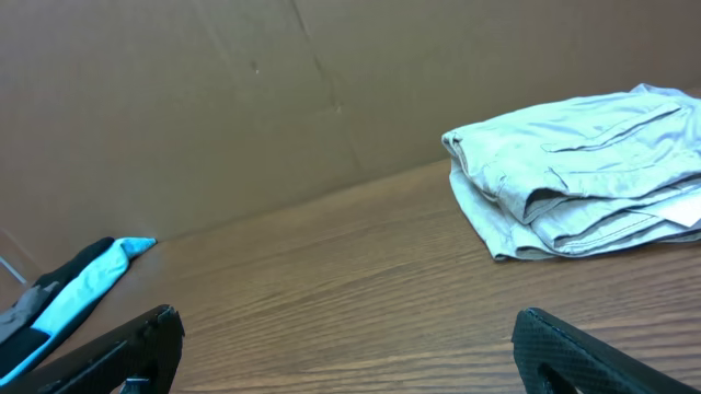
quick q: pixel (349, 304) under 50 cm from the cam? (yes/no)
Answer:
Yes
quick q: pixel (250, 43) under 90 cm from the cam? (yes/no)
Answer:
Yes
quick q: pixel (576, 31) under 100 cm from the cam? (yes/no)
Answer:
Yes
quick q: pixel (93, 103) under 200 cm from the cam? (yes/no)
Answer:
Yes
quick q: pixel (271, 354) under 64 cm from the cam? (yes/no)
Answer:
Yes
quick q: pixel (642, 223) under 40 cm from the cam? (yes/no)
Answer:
Yes
